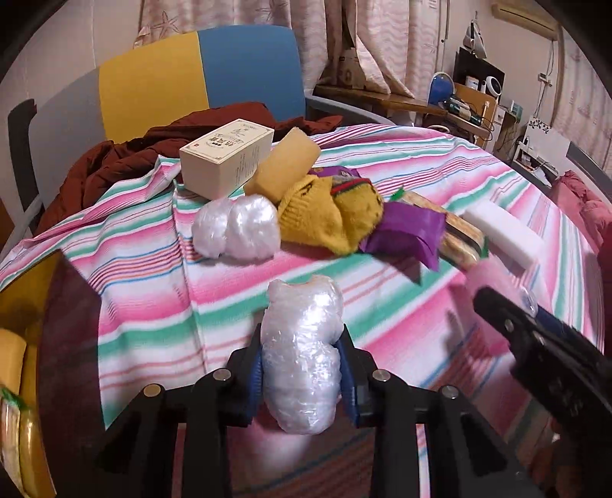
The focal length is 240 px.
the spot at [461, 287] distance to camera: 150 millimetres
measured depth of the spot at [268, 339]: 94 millimetres
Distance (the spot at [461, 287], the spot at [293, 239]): 134 millimetres
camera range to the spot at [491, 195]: 259 millimetres
